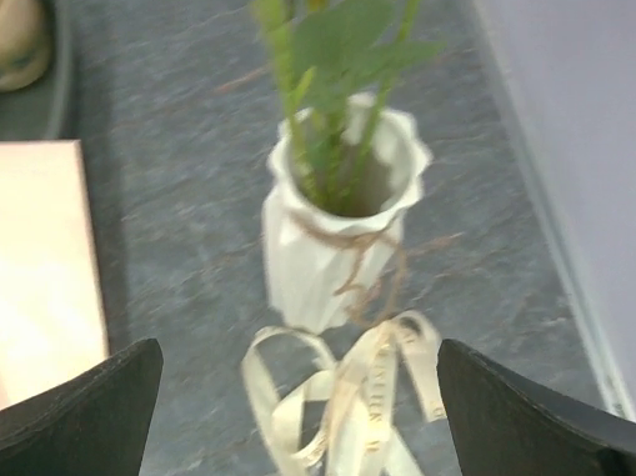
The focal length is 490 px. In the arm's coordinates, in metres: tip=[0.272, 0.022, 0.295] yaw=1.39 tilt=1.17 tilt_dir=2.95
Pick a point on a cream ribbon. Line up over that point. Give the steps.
Cream ribbon: at (359, 437)
Going straight down, the gripper lands at: (289, 403)
Error right in the image ~ 0.058 m
Error up in the image ~ -0.028 m
Image right, in the arm's axes = (cos(yaw), sin(yaw)) = (cos(1.39), sin(1.39)) = (0.180, 0.984)
Image up, in the arm's axes = (-sin(yaw), cos(yaw)) = (-0.984, 0.180)
Move = error right * image right + error up * image up = 0.058 * (0.180, 0.984) + (-0.028) * (-0.984, 0.180) = (0.038, 0.052) m
Goal = tip + move = (0.272, 0.022) + (0.038, 0.052) = (0.310, 0.074) m
Length of the move = sqrt(0.038**2 + 0.052**2) = 0.064 m
Lined up before the move (within 0.02 m)? 0.064 >= 0.02, so no
